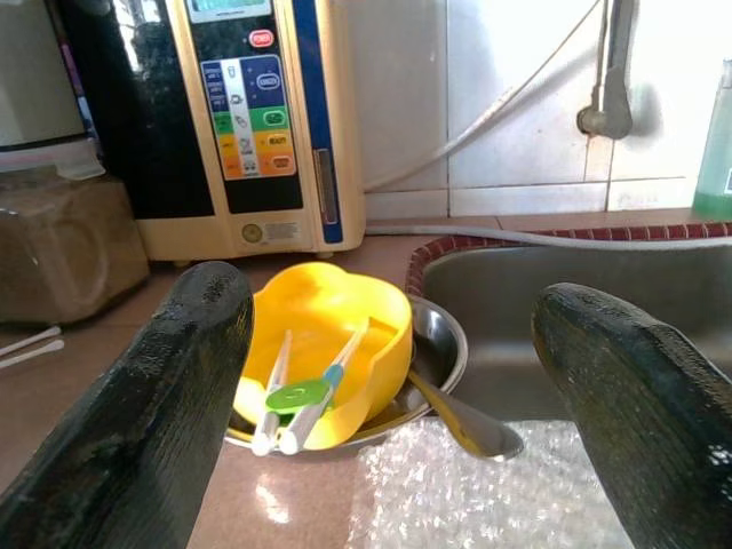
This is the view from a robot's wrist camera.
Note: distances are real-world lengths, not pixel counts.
What's the straight distance from the spot at <63, 188> over to the spot at <637, 402>? About 41.3 centimeters
distance camera the spot at <410, 488> About 17.7 centimeters
depth from camera for the spot at <63, 188> About 36.0 centimeters
